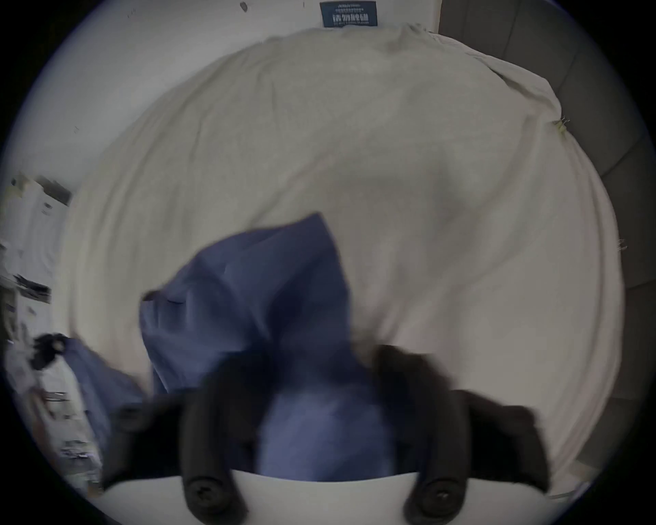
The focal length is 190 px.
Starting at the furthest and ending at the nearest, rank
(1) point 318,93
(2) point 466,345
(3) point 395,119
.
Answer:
(1) point 318,93 → (3) point 395,119 → (2) point 466,345

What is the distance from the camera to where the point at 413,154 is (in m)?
0.12

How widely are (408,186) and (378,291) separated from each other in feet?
0.24

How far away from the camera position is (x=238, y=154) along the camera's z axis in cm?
15.0

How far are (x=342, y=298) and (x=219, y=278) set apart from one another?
0.08 metres

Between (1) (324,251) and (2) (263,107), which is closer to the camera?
(1) (324,251)

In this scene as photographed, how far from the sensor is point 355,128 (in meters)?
0.14

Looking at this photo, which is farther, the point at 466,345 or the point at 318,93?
the point at 318,93

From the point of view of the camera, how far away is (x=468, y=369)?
92 mm

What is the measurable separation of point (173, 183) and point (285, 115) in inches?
5.64

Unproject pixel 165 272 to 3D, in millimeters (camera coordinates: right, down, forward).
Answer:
(-147, 9, 135)

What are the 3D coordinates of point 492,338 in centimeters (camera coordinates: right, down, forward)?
(10.9, 5.0, 9.2)

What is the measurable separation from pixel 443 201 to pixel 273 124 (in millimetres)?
166

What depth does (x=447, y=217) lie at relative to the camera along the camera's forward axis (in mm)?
110

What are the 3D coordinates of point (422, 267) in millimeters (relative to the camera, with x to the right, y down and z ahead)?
(57, 3, 108)

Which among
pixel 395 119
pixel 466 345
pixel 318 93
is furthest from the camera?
pixel 318 93

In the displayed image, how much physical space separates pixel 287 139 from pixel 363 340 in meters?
0.17

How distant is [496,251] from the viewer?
100mm

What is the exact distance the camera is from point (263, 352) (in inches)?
4.05

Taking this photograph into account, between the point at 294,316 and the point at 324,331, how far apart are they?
0.02m

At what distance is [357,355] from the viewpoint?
10.1cm

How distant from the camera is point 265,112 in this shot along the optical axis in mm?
161
